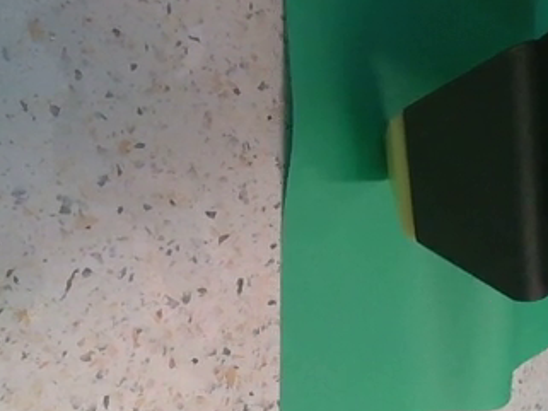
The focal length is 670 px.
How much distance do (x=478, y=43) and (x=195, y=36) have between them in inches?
4.74

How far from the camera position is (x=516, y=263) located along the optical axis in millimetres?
159

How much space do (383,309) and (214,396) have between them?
0.226 feet

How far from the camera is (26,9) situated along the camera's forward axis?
137mm

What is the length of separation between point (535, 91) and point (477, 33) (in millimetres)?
97

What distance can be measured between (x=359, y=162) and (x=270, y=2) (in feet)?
0.18

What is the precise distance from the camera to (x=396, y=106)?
0.21m

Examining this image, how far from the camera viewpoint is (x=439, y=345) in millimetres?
239

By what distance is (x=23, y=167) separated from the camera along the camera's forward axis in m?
0.14

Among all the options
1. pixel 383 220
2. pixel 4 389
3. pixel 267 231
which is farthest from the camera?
pixel 383 220

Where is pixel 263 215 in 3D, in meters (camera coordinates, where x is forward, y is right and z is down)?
(0.183, -0.003, 0.003)

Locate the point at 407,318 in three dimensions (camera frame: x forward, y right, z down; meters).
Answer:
(0.226, 0.045, 0.038)

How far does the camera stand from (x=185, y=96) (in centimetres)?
16.4

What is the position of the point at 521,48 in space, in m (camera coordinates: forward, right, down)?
(0.149, 0.054, -0.035)

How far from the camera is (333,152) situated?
199 millimetres

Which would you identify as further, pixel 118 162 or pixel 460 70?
pixel 460 70

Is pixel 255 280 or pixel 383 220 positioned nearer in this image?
pixel 255 280

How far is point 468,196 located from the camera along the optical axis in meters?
0.17

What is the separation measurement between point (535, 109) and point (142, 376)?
111mm

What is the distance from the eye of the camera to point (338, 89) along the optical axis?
0.652 feet

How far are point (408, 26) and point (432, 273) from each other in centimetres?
8.4

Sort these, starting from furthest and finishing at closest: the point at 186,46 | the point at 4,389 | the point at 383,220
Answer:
the point at 383,220
the point at 186,46
the point at 4,389

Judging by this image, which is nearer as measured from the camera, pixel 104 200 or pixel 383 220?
pixel 104 200
